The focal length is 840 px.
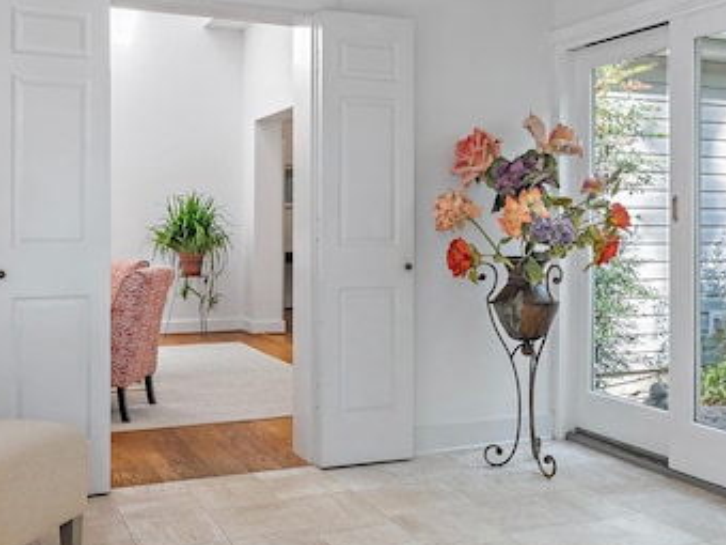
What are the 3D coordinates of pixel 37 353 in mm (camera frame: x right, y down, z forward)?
(-1310, 326, 3335)

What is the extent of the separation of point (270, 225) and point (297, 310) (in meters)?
4.53

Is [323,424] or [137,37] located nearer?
[323,424]

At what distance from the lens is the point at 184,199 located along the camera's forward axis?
8.27m

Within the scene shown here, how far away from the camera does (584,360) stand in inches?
174

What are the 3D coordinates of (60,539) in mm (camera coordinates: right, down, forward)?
(-1004, 885, 2775)

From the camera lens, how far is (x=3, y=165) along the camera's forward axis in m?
3.24

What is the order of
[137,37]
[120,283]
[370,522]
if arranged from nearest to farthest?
[370,522] < [120,283] < [137,37]

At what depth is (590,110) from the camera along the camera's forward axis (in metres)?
4.37

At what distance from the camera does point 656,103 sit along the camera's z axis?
3971mm

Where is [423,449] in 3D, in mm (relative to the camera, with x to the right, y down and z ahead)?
(292, 864, 4177)

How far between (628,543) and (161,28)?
267 inches

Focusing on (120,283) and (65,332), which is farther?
(120,283)

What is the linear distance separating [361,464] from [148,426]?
1.36 m

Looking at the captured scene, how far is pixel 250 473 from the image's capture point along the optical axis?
380 cm

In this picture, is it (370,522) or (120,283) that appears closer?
(370,522)

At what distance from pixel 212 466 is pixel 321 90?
179 centimetres

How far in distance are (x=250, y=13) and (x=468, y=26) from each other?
1.12 m

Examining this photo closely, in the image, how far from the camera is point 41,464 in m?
2.52

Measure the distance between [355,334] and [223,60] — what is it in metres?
5.33

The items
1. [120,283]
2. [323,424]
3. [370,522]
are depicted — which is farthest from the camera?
[120,283]

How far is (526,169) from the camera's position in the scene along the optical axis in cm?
378

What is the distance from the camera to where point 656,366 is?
4.01 metres
